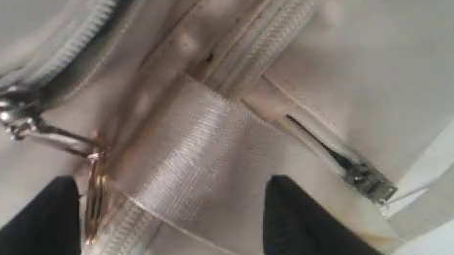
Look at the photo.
<question>Robot self-check: advance 0.04 meters in gripper direction; still short of the handle webbing at 195,163?</question>
<answer>no</answer>
<question>Gripper needs to face the handle webbing at 195,163. What's the shift across and up/down? Tell me briefly.</question>
<answer>0.007 meters right and 0.003 meters up in the tool frame.</answer>
